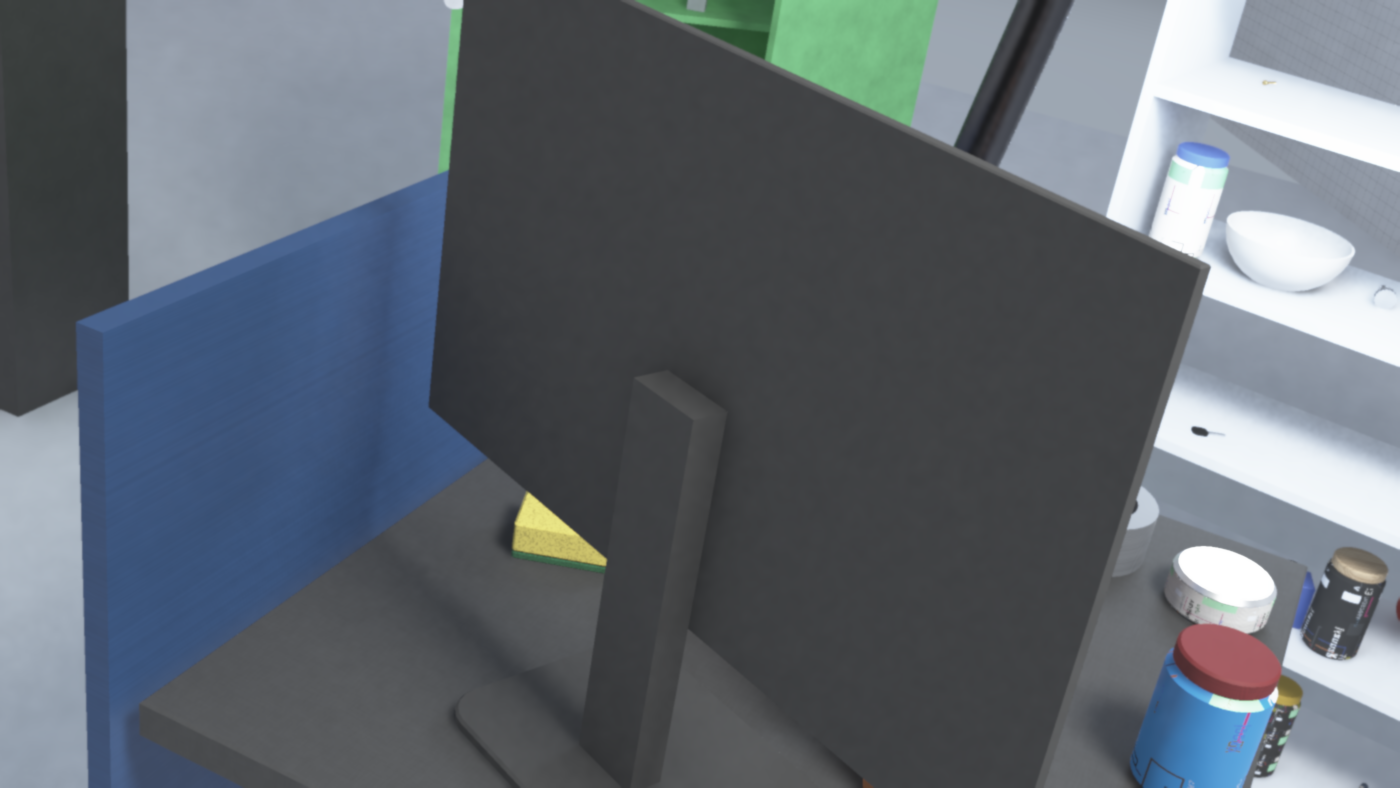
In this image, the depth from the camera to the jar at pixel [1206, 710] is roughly 1.04 m.
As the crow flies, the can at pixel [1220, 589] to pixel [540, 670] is 0.57 m.
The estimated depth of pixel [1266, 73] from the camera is 2.28 m.
